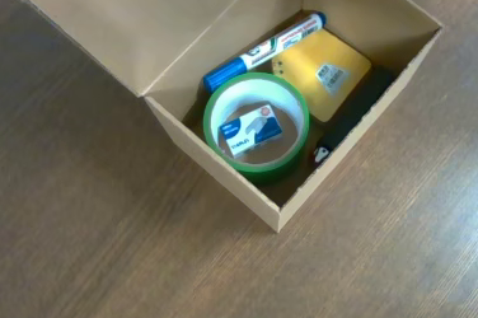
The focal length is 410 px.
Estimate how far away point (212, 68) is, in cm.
35.6
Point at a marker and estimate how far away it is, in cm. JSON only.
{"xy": [256, 57], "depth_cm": 36.4}
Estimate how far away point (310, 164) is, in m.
0.386
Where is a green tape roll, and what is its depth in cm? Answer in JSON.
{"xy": [256, 87], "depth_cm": 36.6}
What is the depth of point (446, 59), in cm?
41.2
